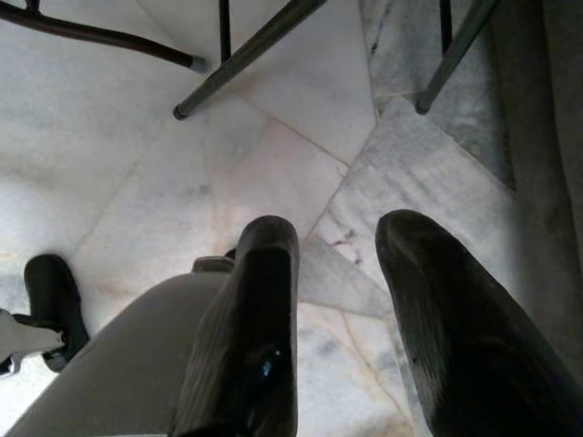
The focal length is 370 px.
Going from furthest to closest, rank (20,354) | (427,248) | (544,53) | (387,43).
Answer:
(387,43)
(20,354)
(544,53)
(427,248)

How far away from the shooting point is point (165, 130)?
61.6 centimetres

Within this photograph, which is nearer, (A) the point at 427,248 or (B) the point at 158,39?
(A) the point at 427,248

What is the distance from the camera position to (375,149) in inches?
25.40

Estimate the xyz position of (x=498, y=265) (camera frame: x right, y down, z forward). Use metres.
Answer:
(0.371, 0.093, 0.659)

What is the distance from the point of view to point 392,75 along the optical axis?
649mm

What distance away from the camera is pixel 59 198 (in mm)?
602

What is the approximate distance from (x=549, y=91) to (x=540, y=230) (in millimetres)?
193

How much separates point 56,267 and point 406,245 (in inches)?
25.90

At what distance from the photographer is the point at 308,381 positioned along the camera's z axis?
24.85 inches

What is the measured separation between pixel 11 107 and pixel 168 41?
0.280m

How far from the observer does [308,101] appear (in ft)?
2.089

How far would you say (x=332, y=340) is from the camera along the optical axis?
63.5 cm

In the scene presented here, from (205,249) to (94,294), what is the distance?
19.6cm

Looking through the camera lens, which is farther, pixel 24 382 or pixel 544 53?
pixel 24 382

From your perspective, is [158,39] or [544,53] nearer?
[544,53]

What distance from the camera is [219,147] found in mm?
623

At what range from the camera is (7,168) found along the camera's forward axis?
597 mm

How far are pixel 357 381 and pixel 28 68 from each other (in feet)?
2.511

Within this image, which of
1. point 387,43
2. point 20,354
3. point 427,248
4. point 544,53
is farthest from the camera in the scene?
point 387,43

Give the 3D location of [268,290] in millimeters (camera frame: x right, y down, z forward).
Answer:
(-4, 14, 65)

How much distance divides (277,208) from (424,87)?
33.9 cm

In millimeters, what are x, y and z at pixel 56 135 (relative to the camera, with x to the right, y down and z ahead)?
(-393, -131, 603)
